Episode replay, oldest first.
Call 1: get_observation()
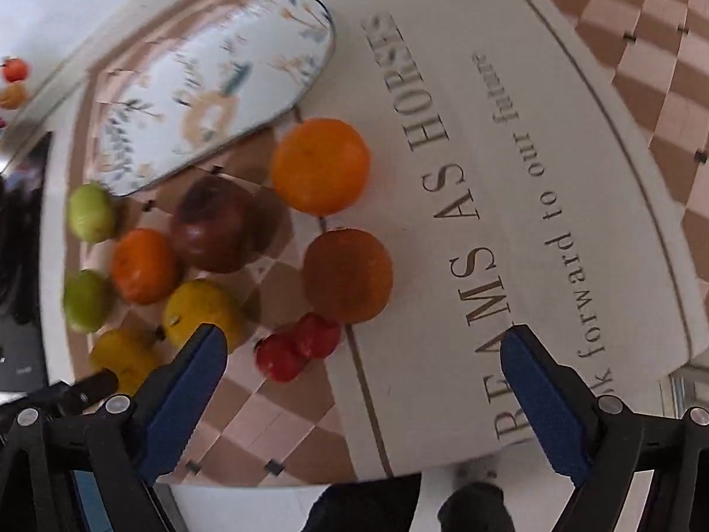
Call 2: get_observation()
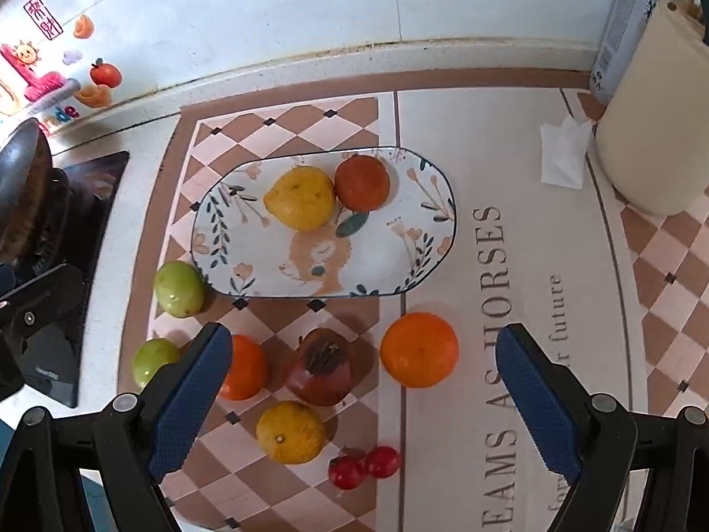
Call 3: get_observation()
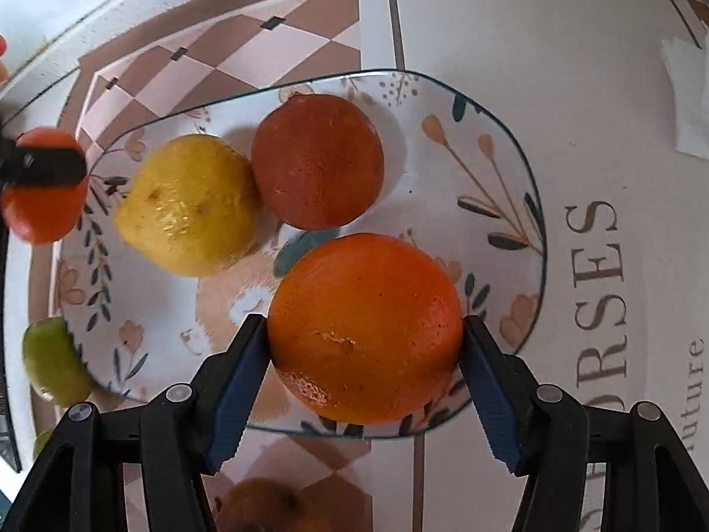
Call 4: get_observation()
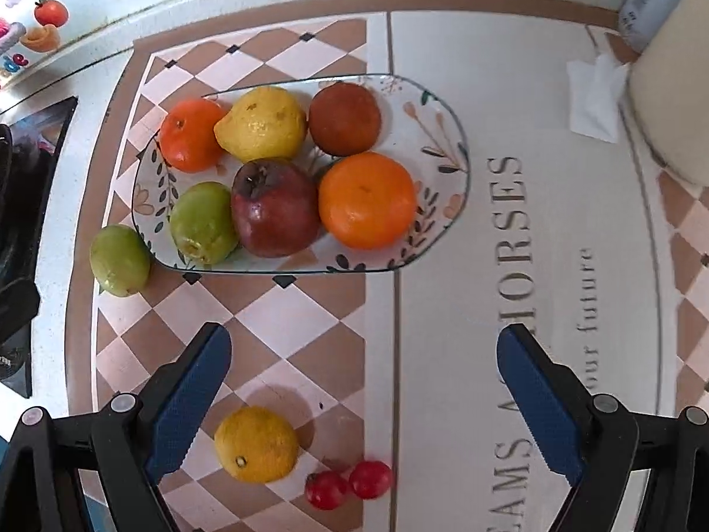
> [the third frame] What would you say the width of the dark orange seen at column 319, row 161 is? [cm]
5.1 cm
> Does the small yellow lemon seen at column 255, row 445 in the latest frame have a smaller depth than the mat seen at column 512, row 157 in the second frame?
Yes
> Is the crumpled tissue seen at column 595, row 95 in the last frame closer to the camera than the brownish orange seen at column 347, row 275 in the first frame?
No
